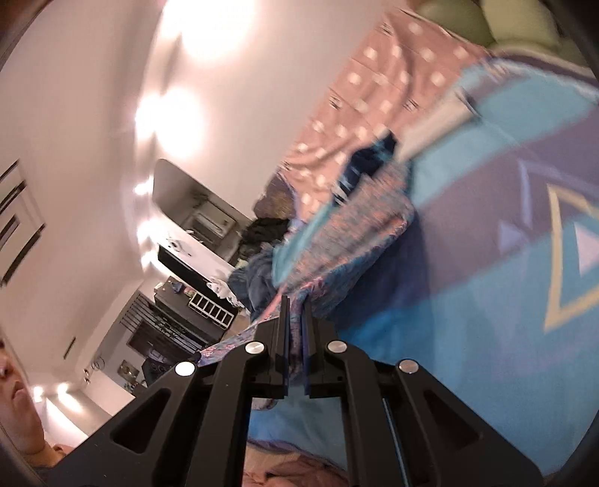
closer to camera (the surface at (x=283, y=368) vs the surface at (x=133, y=147)) ... The surface at (x=283, y=368)
Euclidean the surface at (x=347, y=104)–the surface at (x=313, y=63) ... 0.423m
distance between the surface at (x=163, y=309) and the surface at (x=249, y=128) ... 4.108m
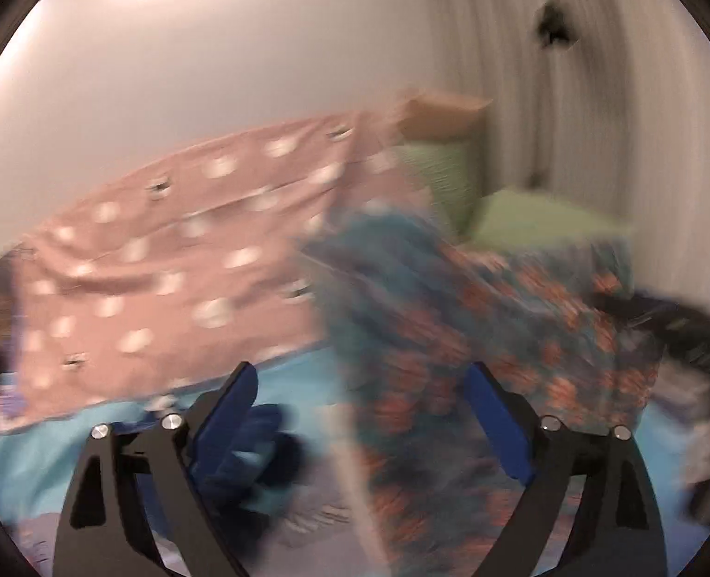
closer to camera (the surface at (x=448, y=184) vs the surface at (x=229, y=158)) ... The surface at (x=229, y=158)
Euclidean the surface at (x=275, y=298)–the surface at (x=229, y=158) ... 0.471m
distance between the surface at (x=200, y=98) and the surface at (x=488, y=58) ... 1.119m
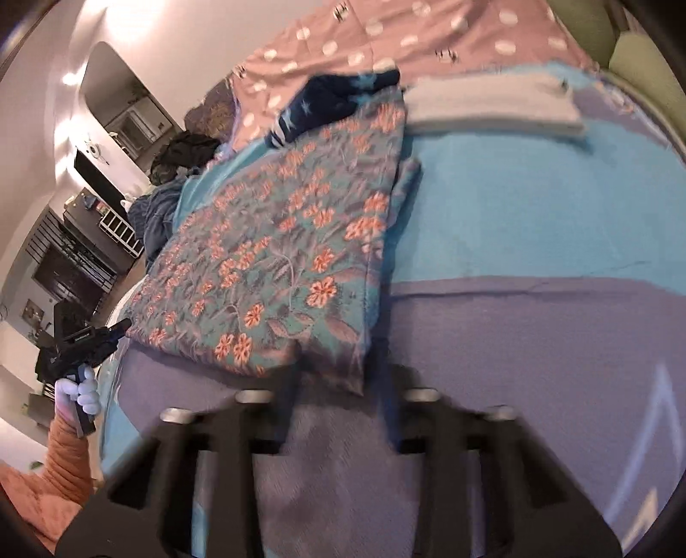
closer to camera (the surface at (x=477, y=175) vs the surface at (x=301, y=411)) ... The surface at (x=301, y=411)
Euclidean the surface at (x=354, y=62)–the surface at (x=546, y=389) ... 1.031m
distance between the surface at (x=163, y=257) and the surface at (x=301, y=411) ... 0.399m
